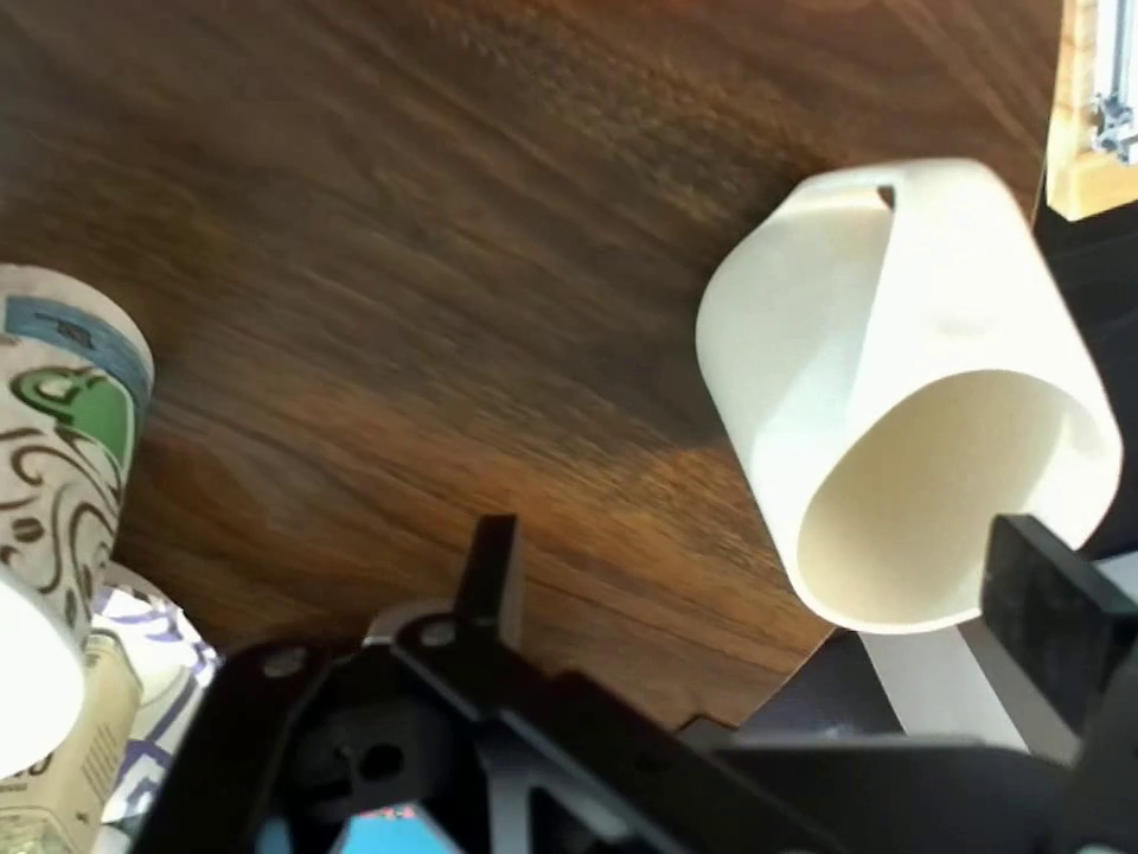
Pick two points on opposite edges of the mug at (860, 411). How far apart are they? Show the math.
True size ≈ 7.8 cm
Edge pixels: (740, 463), (1073, 320)
Size in pixels = √((1073 - 740)² + (463 - 320)²) = 362 px
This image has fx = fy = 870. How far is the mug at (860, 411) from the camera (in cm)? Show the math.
Depth = focal length × true size / size in pixels = 870 × 7.8 / 362 = 18.7 cm
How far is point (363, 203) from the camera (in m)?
0.240
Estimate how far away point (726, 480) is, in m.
0.322
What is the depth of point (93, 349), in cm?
22.6
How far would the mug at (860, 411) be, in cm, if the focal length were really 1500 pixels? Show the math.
Depth = focal length × true size / size in pixels = 1500 × 7.8 / 362 = 32.3 cm
